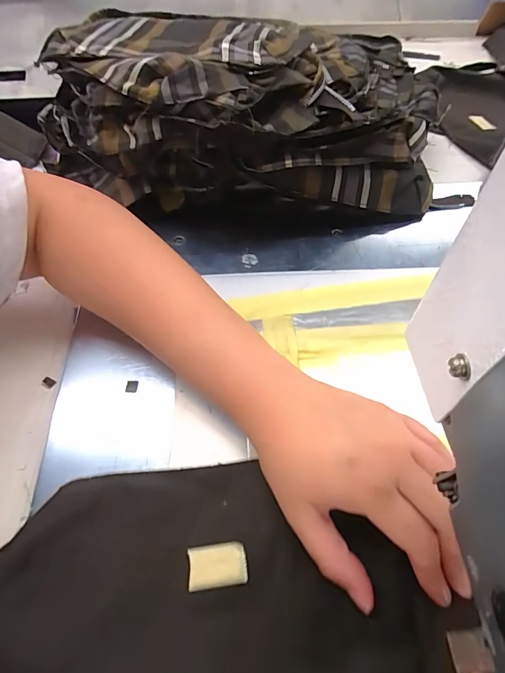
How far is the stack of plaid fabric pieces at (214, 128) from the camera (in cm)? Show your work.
Edges: (44, 108), (429, 131)
Actual size ≈ 37.1 cm
Size in the image = √((429 − 44)² + (131 − 108)²) = 386 px
Focal length ≈ 410 px
Distance = focal length × actual size ÷ size in the image = 410 × 37.1 ÷ 386 = 39.4 cm
